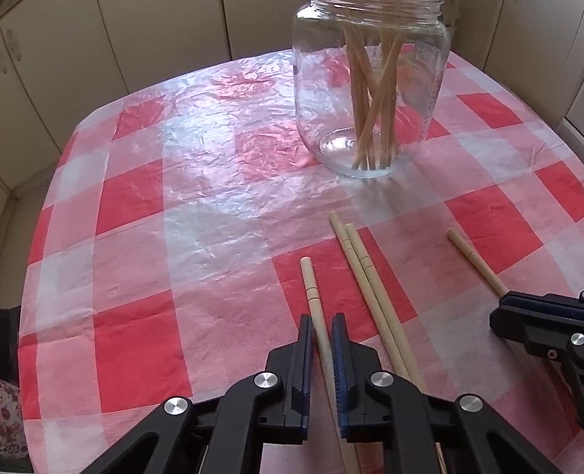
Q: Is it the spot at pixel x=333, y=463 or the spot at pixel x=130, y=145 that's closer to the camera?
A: the spot at pixel x=333, y=463
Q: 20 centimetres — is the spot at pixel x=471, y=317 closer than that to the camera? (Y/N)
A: Y
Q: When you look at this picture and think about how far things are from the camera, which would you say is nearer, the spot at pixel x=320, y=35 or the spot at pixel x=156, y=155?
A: the spot at pixel x=320, y=35
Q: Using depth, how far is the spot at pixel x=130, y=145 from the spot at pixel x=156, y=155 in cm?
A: 4.1 centimetres
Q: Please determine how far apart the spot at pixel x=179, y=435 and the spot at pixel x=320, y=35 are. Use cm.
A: 16.2 centimetres
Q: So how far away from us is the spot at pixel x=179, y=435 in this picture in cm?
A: 5.6 centimetres
